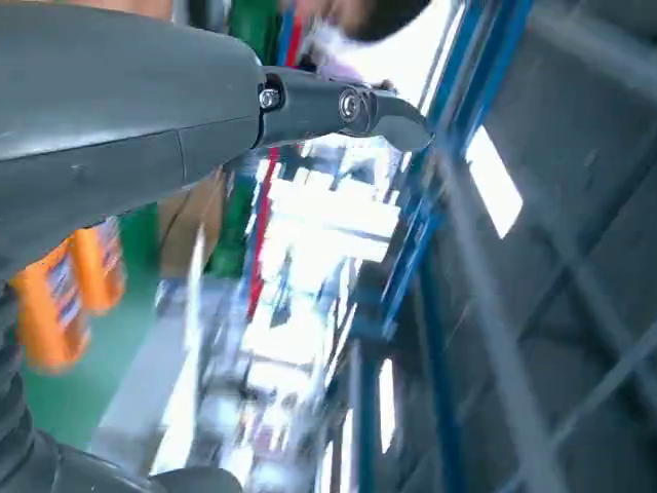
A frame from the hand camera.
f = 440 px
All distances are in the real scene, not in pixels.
**Question:** How far do you reckon the spot at (55, 378) is from the spot at (275, 55)?
**Answer:** 1973 mm

**Question:** Range to the spot at (35, 349)?
**Answer:** 556 mm

**Question:** Which sits further from the lens, the spot at (202, 22) or the spot at (275, 55)?
**Answer:** the spot at (275, 55)

**Question:** Would the spot at (55, 378) be more than 550 mm from the camera in this shot?
**Answer:** yes

